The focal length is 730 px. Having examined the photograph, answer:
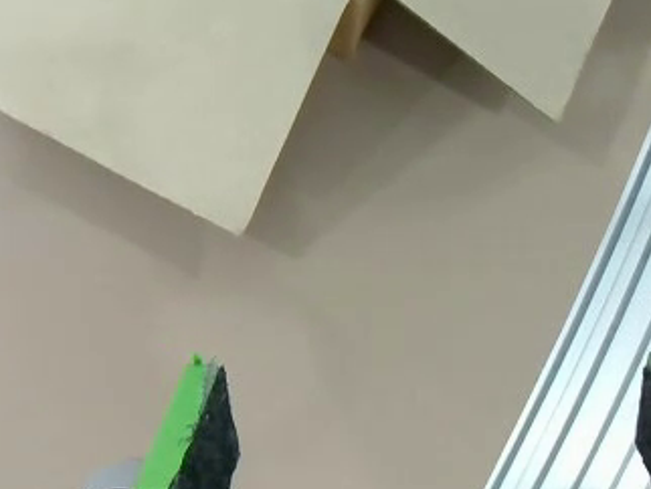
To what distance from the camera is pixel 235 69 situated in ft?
1.059

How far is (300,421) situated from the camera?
388 mm

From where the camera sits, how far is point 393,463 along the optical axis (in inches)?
15.25

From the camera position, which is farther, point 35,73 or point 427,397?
point 427,397

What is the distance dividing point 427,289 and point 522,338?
6.0cm

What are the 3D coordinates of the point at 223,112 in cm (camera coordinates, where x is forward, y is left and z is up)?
(33.3, 4.8, 6.0)

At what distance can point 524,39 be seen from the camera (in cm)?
32.7

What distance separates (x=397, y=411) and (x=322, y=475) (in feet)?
0.178

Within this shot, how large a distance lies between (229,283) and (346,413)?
0.093 meters

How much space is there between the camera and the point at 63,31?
333mm

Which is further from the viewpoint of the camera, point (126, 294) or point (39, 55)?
point (126, 294)

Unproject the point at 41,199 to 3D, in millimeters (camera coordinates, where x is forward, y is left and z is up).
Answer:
(391, 160, 23)

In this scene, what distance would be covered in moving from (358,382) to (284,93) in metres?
0.161

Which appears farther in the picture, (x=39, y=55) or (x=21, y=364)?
(x=21, y=364)

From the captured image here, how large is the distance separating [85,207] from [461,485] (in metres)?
0.257

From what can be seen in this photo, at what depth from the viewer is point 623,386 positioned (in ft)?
1.783

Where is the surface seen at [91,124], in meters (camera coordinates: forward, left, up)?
(0.351, 0.117, 0.058)

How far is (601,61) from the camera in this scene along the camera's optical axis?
1.316 feet

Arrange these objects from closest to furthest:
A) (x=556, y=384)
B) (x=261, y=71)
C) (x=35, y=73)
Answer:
(x=261, y=71) < (x=35, y=73) < (x=556, y=384)

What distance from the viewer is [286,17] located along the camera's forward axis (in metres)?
0.307

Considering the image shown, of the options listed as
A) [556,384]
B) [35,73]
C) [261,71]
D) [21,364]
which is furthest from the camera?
[556,384]

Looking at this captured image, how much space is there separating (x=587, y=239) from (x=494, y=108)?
0.092 m

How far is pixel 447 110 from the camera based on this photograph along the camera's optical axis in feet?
1.305
